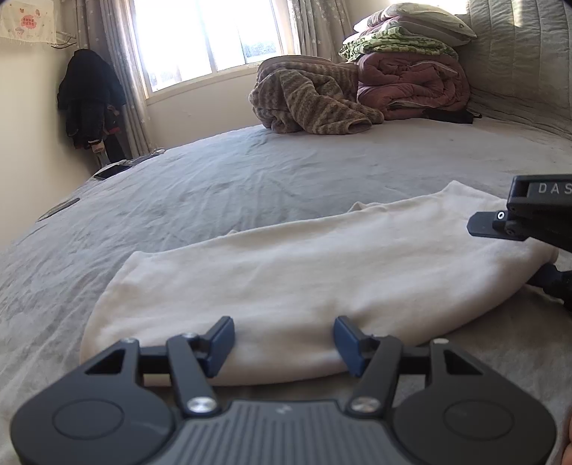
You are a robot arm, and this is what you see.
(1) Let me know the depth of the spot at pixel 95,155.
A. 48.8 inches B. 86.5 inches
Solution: B. 86.5 inches
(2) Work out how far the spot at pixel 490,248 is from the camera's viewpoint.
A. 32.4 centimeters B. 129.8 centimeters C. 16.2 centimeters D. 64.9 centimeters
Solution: C. 16.2 centimeters
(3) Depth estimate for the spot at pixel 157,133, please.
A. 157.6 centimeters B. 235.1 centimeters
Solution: B. 235.1 centimeters
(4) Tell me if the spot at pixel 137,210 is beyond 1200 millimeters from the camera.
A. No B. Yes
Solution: A. No
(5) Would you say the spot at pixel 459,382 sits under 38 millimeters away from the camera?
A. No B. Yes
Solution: A. No
